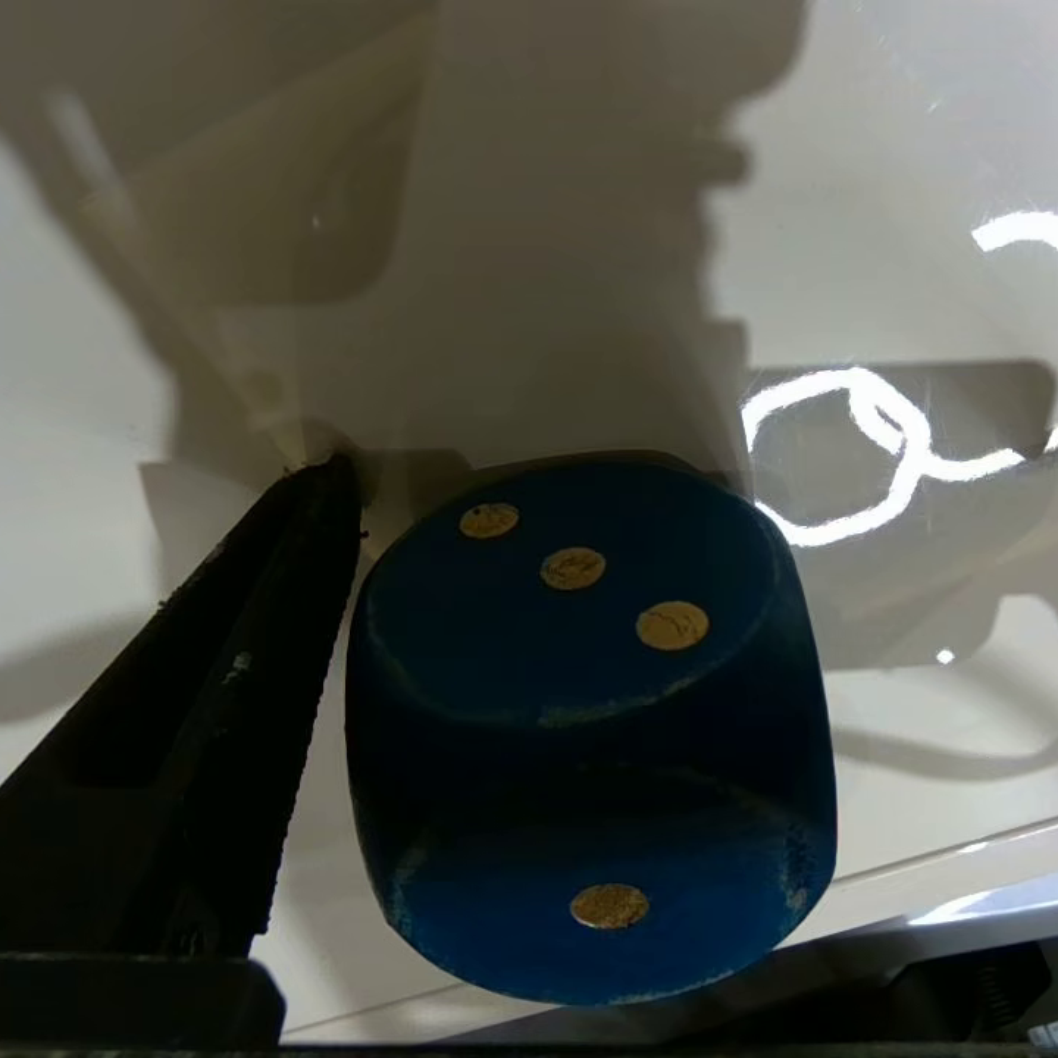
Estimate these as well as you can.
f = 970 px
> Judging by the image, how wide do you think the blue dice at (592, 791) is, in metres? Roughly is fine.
Probably around 0.05 metres.
